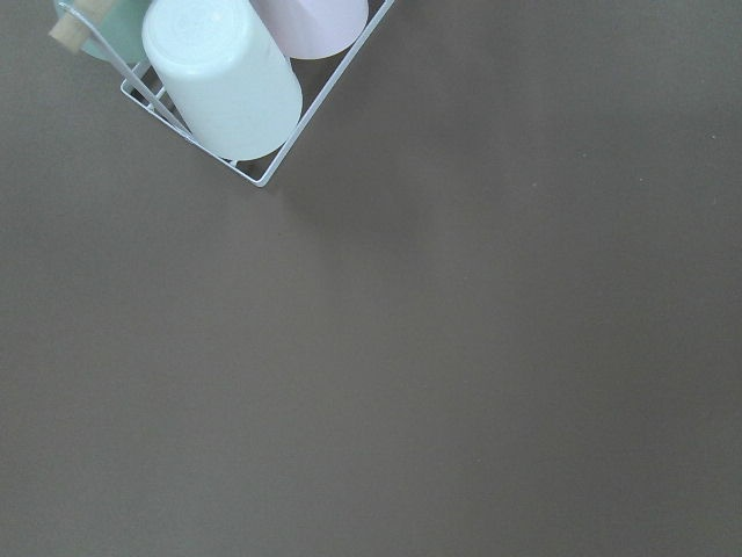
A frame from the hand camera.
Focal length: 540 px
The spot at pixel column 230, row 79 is 152 millimetres above the table.
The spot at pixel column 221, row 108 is 134 millimetres above the table.
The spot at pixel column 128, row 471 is 0 millimetres above the table.
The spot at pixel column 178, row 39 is 163 millimetres above the table.
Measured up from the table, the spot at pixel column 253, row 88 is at 138 millimetres.
